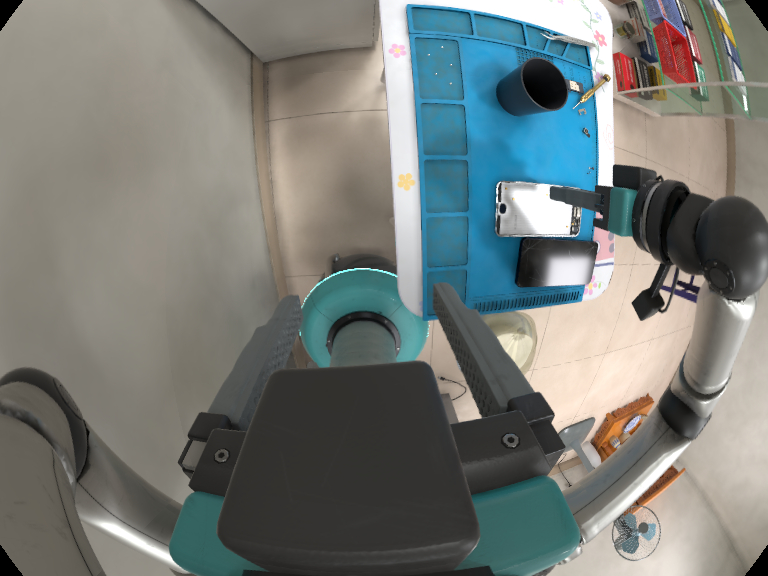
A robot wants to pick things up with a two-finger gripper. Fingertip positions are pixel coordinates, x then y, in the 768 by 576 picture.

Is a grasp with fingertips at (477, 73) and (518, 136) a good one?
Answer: No

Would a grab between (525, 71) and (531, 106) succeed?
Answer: No

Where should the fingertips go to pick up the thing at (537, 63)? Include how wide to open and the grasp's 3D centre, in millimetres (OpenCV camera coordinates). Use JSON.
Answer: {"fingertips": [[513, 58], [549, 120]], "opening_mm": 89, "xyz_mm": [179, -240, 242]}

